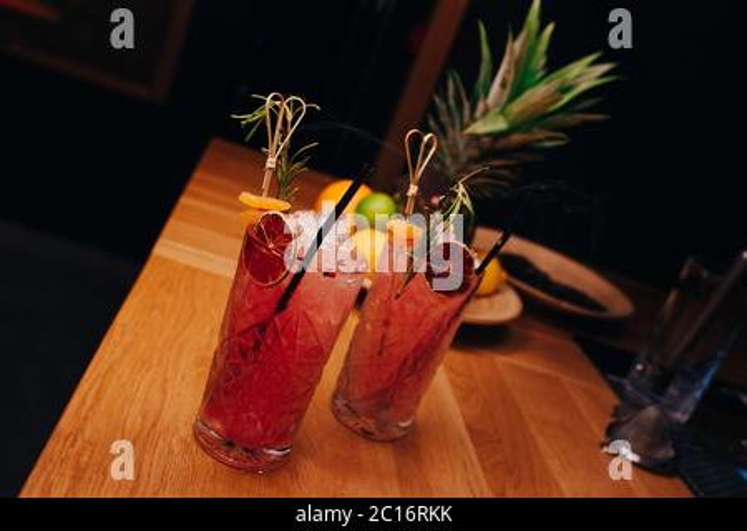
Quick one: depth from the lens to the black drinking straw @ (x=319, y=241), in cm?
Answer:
approximately 58 cm
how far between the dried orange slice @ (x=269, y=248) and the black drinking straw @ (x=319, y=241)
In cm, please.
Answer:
approximately 4 cm
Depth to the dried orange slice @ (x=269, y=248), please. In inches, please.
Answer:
approximately 24 in
